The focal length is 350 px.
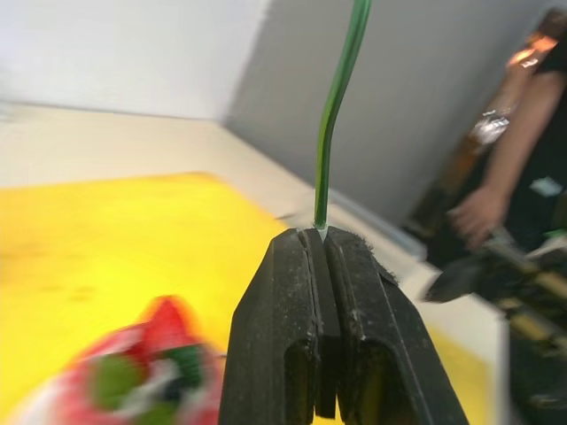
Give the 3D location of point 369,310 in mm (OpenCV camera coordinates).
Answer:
(15, 17, 61)

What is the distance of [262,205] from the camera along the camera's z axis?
1.800ft

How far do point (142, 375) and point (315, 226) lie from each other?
4.89 inches

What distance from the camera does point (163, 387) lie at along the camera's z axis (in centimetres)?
16.1

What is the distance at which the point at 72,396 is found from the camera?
0.165m

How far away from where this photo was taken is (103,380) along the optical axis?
163 millimetres

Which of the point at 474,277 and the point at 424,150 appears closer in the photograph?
the point at 474,277

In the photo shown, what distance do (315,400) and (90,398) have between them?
14.5cm

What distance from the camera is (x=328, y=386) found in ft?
0.207

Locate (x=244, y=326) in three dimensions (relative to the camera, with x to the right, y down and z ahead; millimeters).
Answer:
(-7, 20, 62)

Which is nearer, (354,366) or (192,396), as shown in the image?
(354,366)

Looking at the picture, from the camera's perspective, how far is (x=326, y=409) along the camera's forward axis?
6.5 cm

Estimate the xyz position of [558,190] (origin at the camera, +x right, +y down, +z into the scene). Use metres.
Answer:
(0.689, -0.055, 0.855)

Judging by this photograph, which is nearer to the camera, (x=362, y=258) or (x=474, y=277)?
(x=362, y=258)

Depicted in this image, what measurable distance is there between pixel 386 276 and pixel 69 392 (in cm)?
17.4

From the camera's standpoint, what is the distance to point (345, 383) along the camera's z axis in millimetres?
62

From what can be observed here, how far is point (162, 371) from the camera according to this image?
16.6 centimetres

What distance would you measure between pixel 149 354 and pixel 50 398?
54mm

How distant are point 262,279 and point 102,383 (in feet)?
0.460

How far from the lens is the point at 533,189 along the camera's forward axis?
868 millimetres

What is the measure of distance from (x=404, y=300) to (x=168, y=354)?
14.2cm

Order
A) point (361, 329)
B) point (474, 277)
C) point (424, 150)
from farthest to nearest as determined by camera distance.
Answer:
1. point (424, 150)
2. point (474, 277)
3. point (361, 329)

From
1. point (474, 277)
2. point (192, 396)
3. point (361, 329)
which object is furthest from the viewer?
point (474, 277)
